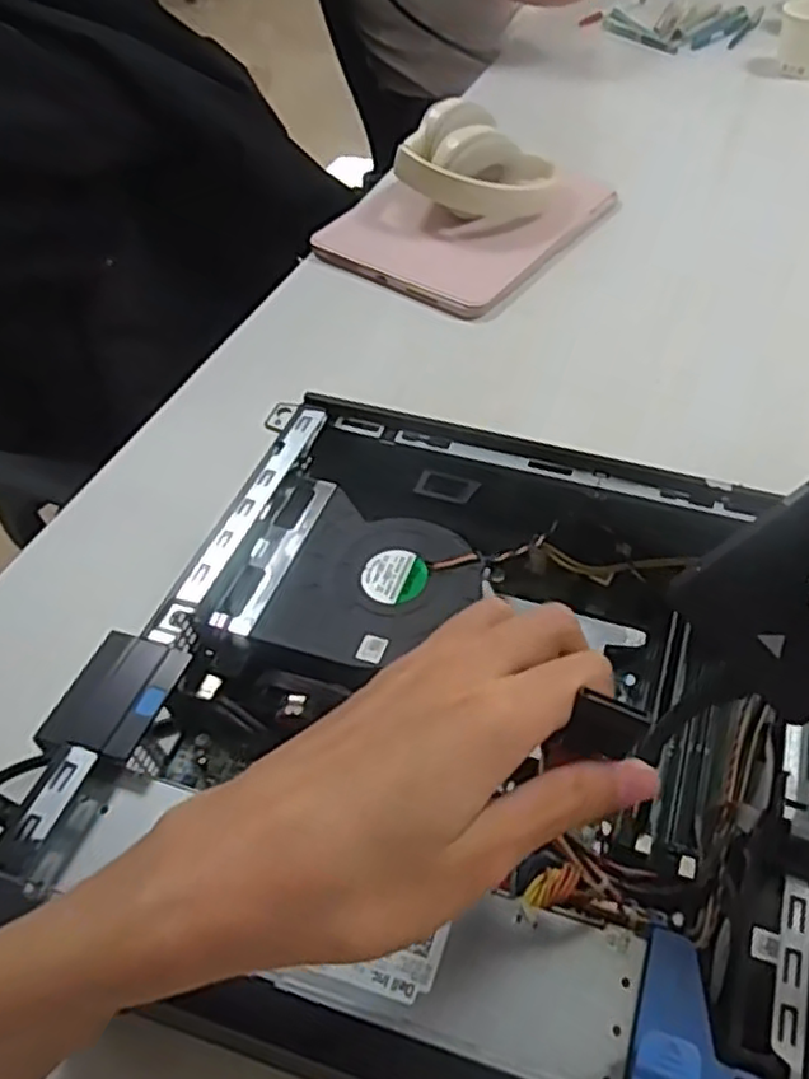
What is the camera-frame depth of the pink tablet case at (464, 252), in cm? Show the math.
Opposite edges: (312, 252), (616, 196)
True span across the line of sight ≈ 29.0 cm
Span in the image = √((616 − 312)² + (252 − 196)²) = 309 px
Focal length ≈ 830 px
Depth = focal length × true span / span in the image = 830 × 29.0 / 309 = 77.9 cm
